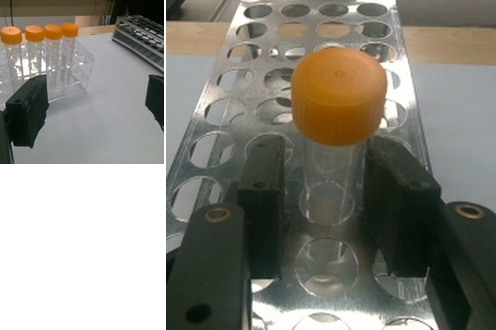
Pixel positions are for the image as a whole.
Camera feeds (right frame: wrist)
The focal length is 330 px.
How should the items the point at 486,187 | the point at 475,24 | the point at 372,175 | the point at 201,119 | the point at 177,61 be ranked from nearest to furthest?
the point at 372,175 → the point at 201,119 → the point at 486,187 → the point at 177,61 → the point at 475,24

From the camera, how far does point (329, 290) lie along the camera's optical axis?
0.281 ft

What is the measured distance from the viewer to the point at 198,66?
286 millimetres

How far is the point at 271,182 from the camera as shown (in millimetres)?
74

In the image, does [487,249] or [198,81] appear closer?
[487,249]

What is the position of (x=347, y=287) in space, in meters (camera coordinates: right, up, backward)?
(0.004, -0.032, -0.086)

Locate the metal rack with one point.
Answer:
(211, 147)

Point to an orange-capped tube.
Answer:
(329, 147)

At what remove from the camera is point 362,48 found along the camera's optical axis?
0.178 metres

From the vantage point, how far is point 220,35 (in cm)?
35.8

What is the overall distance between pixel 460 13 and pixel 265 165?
199.8cm

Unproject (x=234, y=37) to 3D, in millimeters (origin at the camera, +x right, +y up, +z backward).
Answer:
(-56, 73, -182)

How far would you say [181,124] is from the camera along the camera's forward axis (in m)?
0.240

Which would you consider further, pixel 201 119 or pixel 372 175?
pixel 201 119

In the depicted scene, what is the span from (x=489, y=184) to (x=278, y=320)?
180 millimetres

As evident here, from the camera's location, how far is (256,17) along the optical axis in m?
0.209

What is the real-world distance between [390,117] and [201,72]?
208mm

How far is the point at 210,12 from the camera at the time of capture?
1739 millimetres

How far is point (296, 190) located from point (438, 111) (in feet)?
0.627
